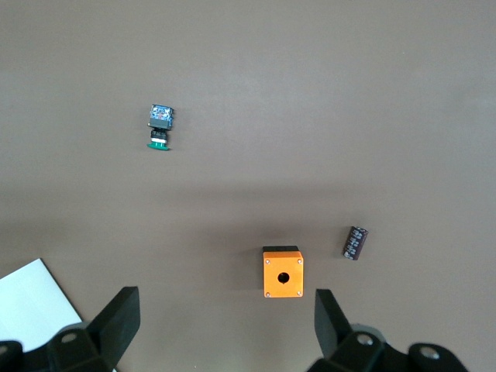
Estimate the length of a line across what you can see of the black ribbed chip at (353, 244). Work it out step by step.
Actual size ≈ 6.3 cm
Edges: (348, 258), (360, 228)
Apparent size = √((360 - 348)² + (258 - 228)²) = 32 px
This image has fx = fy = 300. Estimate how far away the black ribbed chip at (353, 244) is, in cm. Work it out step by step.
Depth = focal length · actual size / apparent size = 300 · 6.3 / 32 = 59.1 cm
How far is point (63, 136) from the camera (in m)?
0.568
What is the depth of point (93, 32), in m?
0.537
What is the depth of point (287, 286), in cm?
55.6
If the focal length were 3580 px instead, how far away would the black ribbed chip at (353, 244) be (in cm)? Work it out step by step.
Depth = focal length · actual size / apparent size = 3580 · 6.3 / 32 = 704.8 cm
